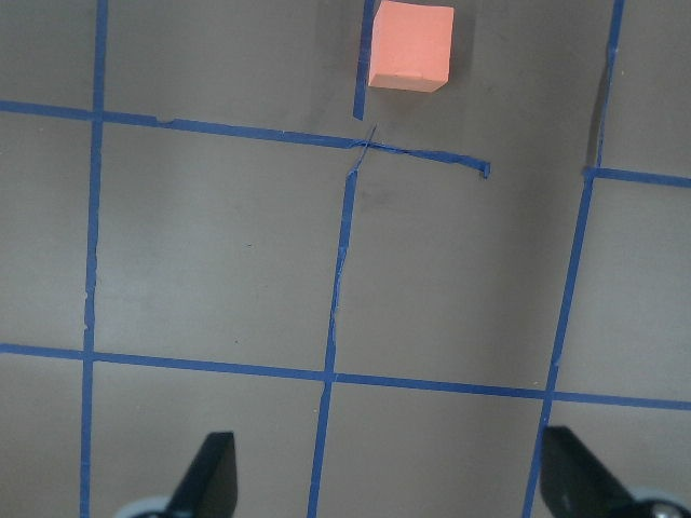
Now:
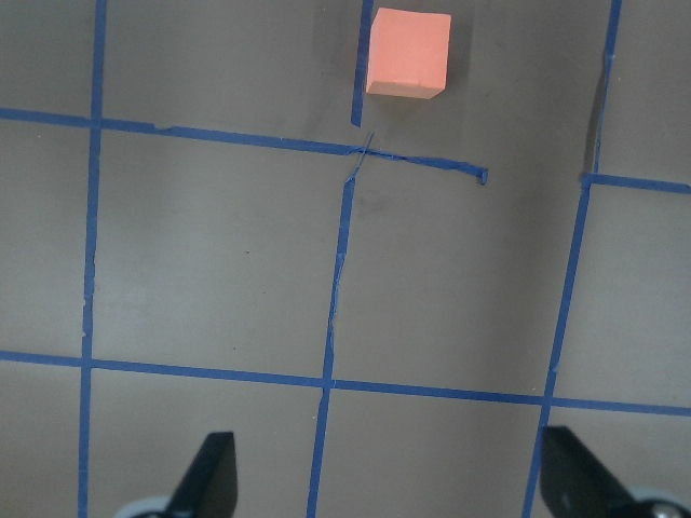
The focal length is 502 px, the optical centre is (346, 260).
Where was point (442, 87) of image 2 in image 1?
[444, 81]
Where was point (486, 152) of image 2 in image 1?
[488, 146]
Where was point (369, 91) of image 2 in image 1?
[371, 84]
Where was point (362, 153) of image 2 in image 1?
[364, 147]
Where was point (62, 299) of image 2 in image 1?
[63, 292]
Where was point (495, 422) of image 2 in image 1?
[496, 416]
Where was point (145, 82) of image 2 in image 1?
[146, 75]
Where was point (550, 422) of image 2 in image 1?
[551, 417]
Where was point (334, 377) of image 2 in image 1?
[335, 370]
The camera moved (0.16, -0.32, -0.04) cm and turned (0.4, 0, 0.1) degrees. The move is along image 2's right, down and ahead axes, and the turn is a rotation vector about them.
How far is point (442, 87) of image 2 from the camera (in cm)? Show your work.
In image 1: (444, 81)
Lens distortion: small
Corrected for the turn = (444, 81) rotated by (-0.4, 0, -0.1) degrees = (443, 85)
Disparity in y = 85 - 87 = -2 px, too small to triangulate
Depth by eye ~ 42.5 cm
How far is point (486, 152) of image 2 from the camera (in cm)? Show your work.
In image 1: (488, 146)
Lens distortion: small
Corrected for the turn = (488, 146) rotated by (-0.4, 0, -0.1) degrees = (488, 149)
Disparity in y = 149 - 152 = -3 px, too small to triangulate
Depth by eye ~ 49.4 cm
